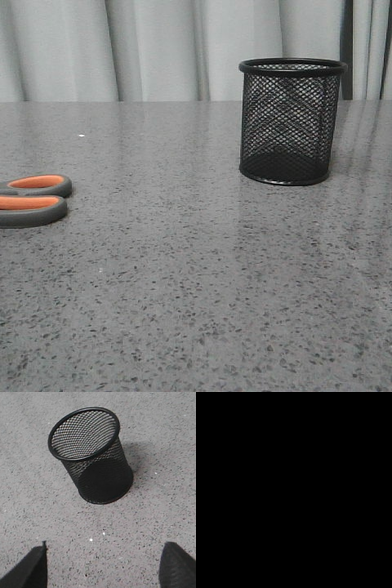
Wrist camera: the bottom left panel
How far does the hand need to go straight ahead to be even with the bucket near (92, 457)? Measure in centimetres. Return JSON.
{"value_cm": 19.8}
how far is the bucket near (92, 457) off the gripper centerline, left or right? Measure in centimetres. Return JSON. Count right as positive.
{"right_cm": -1.2}
